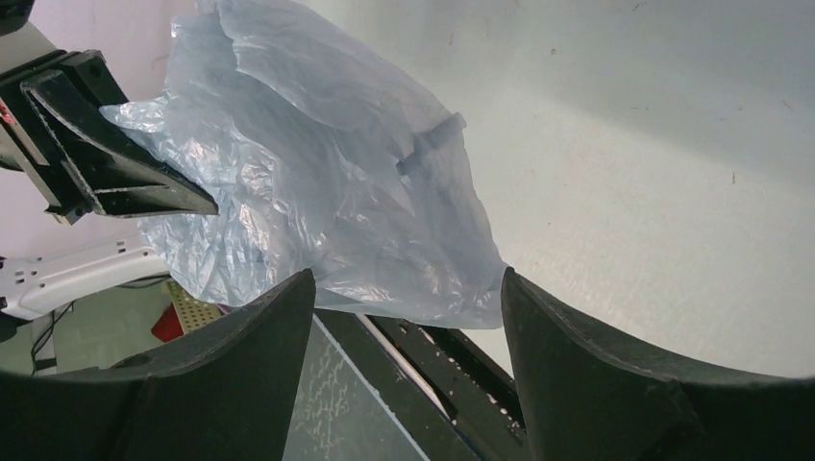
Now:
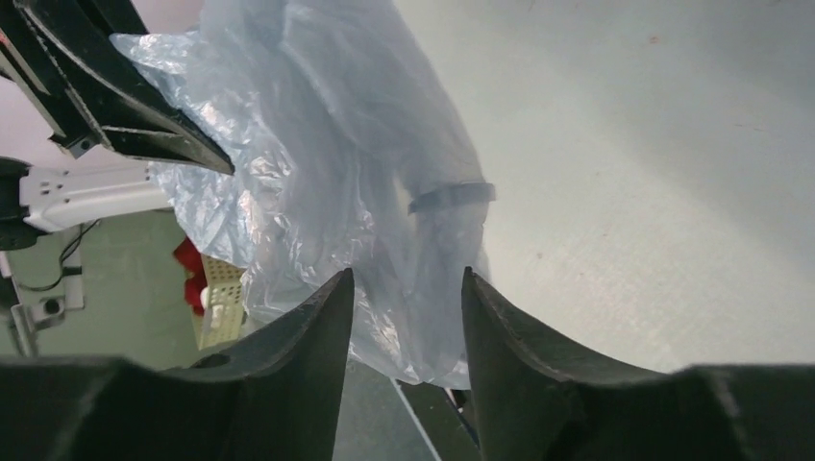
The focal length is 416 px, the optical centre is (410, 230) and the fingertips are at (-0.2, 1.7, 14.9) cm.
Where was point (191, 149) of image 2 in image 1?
[177, 197]
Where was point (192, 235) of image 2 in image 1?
[187, 283]
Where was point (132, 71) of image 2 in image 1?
[120, 135]
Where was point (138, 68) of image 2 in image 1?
[125, 132]
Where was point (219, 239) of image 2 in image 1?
[212, 283]
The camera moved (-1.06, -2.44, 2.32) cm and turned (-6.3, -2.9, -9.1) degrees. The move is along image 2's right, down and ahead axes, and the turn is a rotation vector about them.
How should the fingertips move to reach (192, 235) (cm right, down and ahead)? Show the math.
In image 1: (187, 283)
Lens distortion: small
With the camera's turn undone = (187, 283) rotated by (6.3, 2.9, 9.1) degrees = (212, 203)
Disparity in y = 203 - 235 = -32 px
Pixels from centre = 203 - 230 = -27 px
Depth = (focal length × move down - pixels from centre × move ahead) / disparity = (416 × (-2.44) - (-27) × 2.32) / (-32) = (-1015.04 - (-62.64)) / (-32) = -952.4 / (-32) = 29.8 cm
Right of the camera = (x - centre x) × depth / focal length = (192 - 410) × 29.8 / 416 = -15.6 cm
Down from the camera = (y - centre y) × depth / focal length = (235 - 230) × 29.8 / 416 = 0.4 cm
Offset = (right, down, depth) - fingertips = (-15.6, 0.4, 29.8) - (-0.2, 1.7, 14.9) = (-15.4, -1.3, 14.9) cm
If I closed now, would that point be between the fingertips? no
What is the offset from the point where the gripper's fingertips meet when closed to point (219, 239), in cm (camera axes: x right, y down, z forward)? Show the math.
In image 1: (212, 283)
Lens distortion: small
With the camera's turn undone = (212, 283) rotated by (6.3, 2.9, 9.1) degrees = (236, 207)
Disparity in y = 207 - 239 = -32 px
Pixels from centre = 207 - 230 = -23 px
Depth = (focal length × move down - pixels from centre × move ahead) / disparity = (416 × (-2.44) - (-23) × 2.32) / (-32) = (-1015.04 - (-53.36)) / (-32) = -961.68 / (-32) = 30.1 cm
Right of the camera = (x - centre x) × depth / focal length = (219 - 410) × 30.1 / 416 = -13.8 cm
Down from the camera = (y - centre y) × depth / focal length = (239 - 230) × 30.1 / 416 = 0.7 cm
Offset = (right, down, depth) - fingertips = (-13.8, 0.7, 30.1) - (-0.2, 1.7, 14.9) = (-13.6, -1.0, 15.2) cm
If I closed now, would that point be between the fingertips? no
